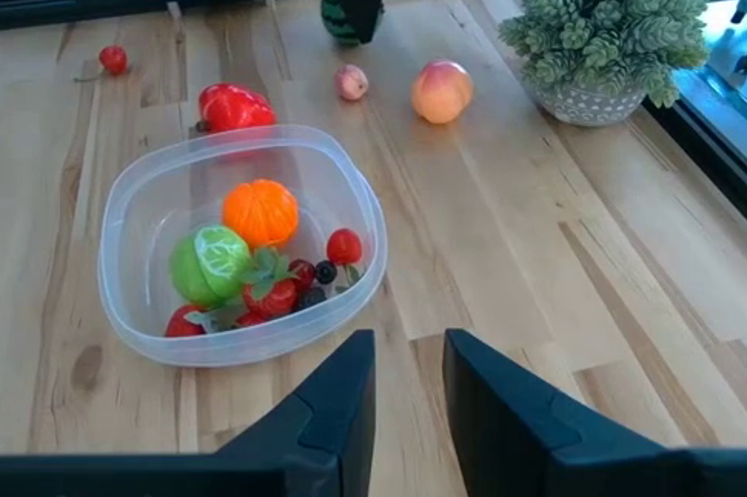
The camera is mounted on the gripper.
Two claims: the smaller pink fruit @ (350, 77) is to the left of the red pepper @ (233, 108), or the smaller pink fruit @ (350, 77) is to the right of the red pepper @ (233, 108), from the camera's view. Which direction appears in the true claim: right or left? Right
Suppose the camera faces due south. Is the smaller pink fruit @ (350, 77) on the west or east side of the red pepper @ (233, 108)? West
